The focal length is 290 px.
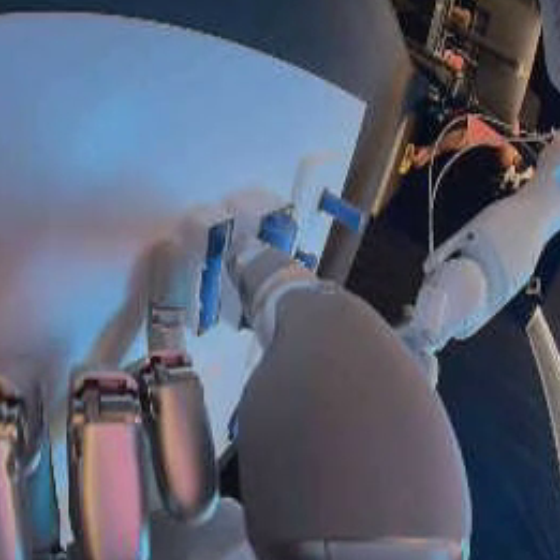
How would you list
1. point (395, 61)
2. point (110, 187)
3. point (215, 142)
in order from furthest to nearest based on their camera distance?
point (395, 61), point (215, 142), point (110, 187)

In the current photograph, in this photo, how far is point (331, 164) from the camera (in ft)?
0.95

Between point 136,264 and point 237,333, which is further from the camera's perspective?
point 237,333

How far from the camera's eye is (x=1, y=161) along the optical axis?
0.167 feet

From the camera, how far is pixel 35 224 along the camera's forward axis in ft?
0.22

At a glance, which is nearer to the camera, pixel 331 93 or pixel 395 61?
pixel 331 93

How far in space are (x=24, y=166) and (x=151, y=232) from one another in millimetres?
59

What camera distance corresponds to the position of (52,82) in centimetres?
5.7

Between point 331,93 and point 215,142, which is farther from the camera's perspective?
point 331,93

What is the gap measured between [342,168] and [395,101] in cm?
27.9

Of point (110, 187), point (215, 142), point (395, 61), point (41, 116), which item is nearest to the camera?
point (41, 116)

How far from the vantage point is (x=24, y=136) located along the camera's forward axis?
5.5cm

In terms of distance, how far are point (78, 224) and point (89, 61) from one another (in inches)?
1.69

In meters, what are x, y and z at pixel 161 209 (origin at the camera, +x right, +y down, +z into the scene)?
(-0.049, -0.025, 0.115)

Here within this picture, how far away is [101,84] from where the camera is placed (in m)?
0.07

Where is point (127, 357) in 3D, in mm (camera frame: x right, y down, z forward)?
(-73, 29, 124)

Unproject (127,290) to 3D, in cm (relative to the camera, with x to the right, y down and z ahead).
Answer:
(-6.4, 0.2, 11.1)

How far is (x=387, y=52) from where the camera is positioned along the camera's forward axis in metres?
0.35

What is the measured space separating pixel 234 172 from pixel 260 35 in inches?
2.35

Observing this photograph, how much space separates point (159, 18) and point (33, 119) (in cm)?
5.1

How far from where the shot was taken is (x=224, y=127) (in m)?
0.13

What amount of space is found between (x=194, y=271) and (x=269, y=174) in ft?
0.25

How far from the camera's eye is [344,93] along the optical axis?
10.08 inches
